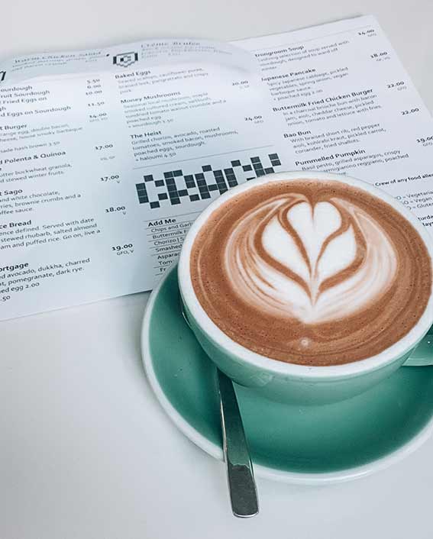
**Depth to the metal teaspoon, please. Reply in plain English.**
Maybe 46.3 cm.

